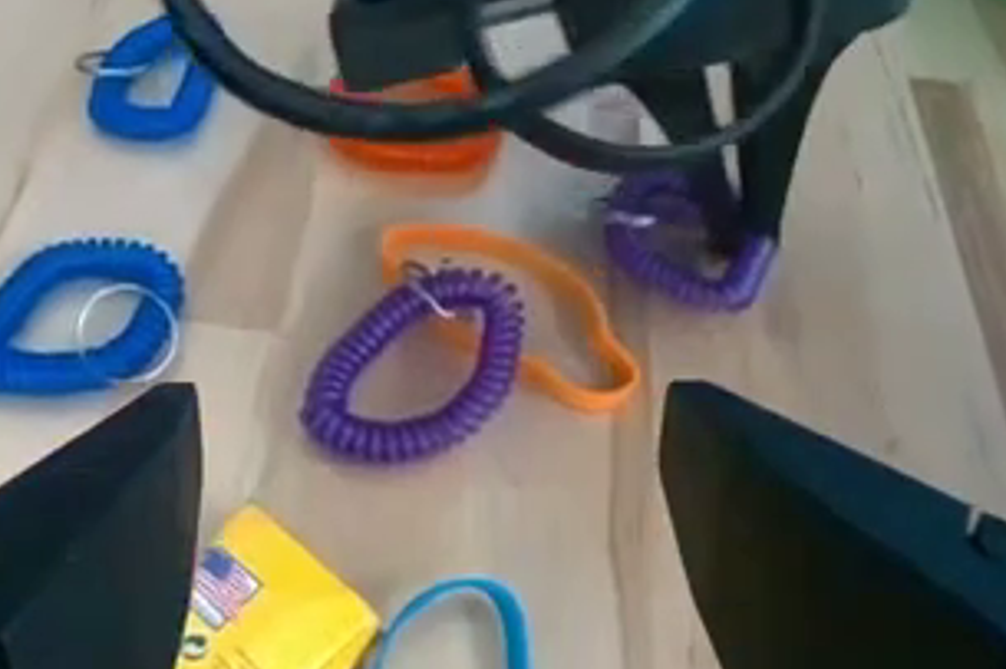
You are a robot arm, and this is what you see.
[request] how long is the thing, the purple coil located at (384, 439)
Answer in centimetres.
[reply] roughly 6.0 cm
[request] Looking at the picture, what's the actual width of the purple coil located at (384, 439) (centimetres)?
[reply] roughly 3.8 cm
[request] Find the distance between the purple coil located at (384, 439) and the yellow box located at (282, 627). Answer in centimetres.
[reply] roughly 5.1 cm
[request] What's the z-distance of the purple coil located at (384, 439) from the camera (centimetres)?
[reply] roughly 24.6 cm
